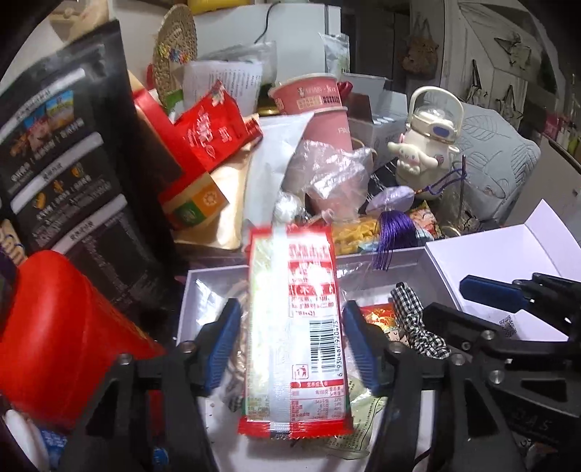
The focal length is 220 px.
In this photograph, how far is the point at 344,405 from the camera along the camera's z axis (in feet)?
0.286

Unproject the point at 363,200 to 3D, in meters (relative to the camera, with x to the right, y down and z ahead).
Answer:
(0.080, -0.049, 0.228)

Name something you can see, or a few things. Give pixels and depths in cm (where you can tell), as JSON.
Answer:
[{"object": "open white box", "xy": [203, 276], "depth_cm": 17.8}, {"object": "black pouch", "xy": [65, 156]}, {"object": "long red-and-white snack packet", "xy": [294, 327], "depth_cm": 11.2}, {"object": "red canister", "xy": [62, 327]}]

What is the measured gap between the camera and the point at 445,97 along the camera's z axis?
44.3cm

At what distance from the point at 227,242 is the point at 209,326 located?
110mm

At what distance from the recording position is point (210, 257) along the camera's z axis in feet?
0.638

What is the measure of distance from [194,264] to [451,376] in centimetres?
20.9

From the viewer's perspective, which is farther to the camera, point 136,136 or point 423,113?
point 423,113

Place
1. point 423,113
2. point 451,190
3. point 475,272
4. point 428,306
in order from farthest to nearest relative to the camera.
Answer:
1. point 423,113
2. point 451,190
3. point 475,272
4. point 428,306

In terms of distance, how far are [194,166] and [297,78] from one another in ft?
0.505

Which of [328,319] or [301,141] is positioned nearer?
[328,319]

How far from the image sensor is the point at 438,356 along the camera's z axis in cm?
13.8

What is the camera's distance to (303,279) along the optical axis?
132 mm

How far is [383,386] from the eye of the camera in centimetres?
5.9

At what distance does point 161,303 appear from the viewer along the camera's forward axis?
185mm

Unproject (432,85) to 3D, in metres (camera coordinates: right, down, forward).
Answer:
(1.214, -1.359, 1.218)

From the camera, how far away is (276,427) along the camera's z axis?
0.260ft

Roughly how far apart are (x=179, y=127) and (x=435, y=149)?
379 mm
